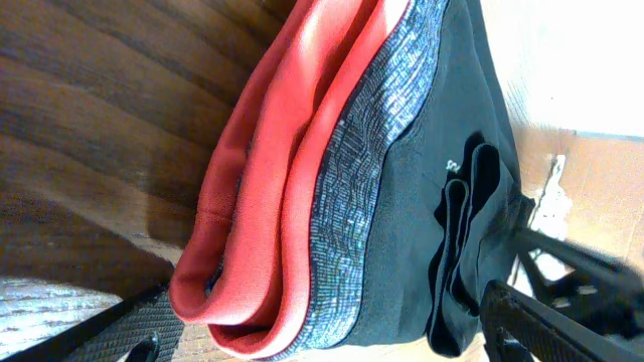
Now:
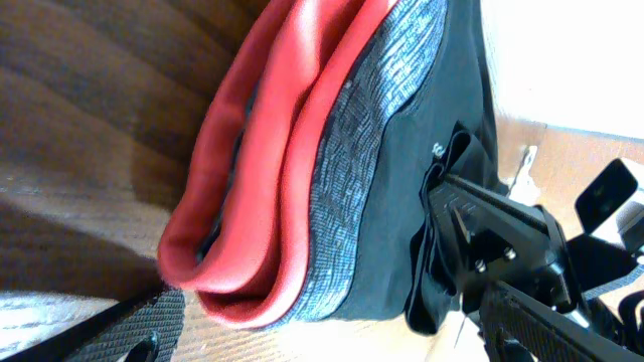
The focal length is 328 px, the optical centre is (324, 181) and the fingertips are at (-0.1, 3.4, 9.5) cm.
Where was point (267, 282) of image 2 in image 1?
[271, 314]
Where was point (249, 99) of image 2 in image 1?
[249, 142]
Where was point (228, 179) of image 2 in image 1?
[232, 217]
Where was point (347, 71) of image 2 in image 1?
[340, 110]
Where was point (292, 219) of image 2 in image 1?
[292, 253]
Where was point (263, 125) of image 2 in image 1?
[260, 167]
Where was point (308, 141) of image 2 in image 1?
[306, 177]
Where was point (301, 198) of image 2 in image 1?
[301, 231]
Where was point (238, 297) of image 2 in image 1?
[244, 329]
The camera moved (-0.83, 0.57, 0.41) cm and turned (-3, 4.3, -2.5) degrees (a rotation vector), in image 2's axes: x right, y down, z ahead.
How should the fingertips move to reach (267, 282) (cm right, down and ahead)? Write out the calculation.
Same point in image 1: (271, 314)
Lens distortion: small
With the camera's turn undone = (271, 314) rotated by (3, -4.3, 2.5) degrees = (241, 293)
Shift in x = 241 - 267 = -26 px
Pixels from centre = 241 - 324 = -83 px
Depth = (focal length * move right - pixels from centre * move ahead) / shift = (328 * (-0.83) - (-83) * 0.41) / (-26) = (-272.24 - (-34.03)) / (-26) = -238.21 / (-26) = 9.2 cm
Right of the camera = (x - centre x) * depth / focal length = (267 - 324) * 9.2 / 328 = -1.6 cm
Down from the camera = (y - centre y) * depth / focal length = (282 - 181) * 9.2 / 328 = 2.8 cm
Offset = (right, down, depth) - fingertips = (-1.6, 2.8, 9.2) - (-0.1, 3.4, 9.5) = (-1.5, -0.6, -0.3) cm
Between the fingers? yes
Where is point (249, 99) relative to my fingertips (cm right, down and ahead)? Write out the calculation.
Same point in image 1: (249, 142)
Lens distortion: small
With the camera's turn undone = (249, 142) rotated by (3, -4.3, 2.5) degrees = (224, 120)
Shift in x = 224 - 249 = -25 px
Pixels from centre = 224 - 324 = -100 px
Depth = (focal length * move right - pixels from centre * move ahead) / shift = (328 * (-0.83) - (-100) * 0.41) / (-25) = (-272.24 - (-41)) / (-25) = -231.24 / (-25) = 9.2 cm
Right of the camera = (x - centre x) * depth / focal length = (249 - 324) * 9.2 / 328 = -2.1 cm
Down from the camera = (y - centre y) * depth / focal length = (99 - 181) * 9.2 / 328 = -2.3 cm
Offset = (right, down, depth) - fingertips = (-2.1, -2.3, 9.2) - (-0.1, 3.4, 9.5) = (-2.0, -5.7, -0.3) cm
Between the fingers? no
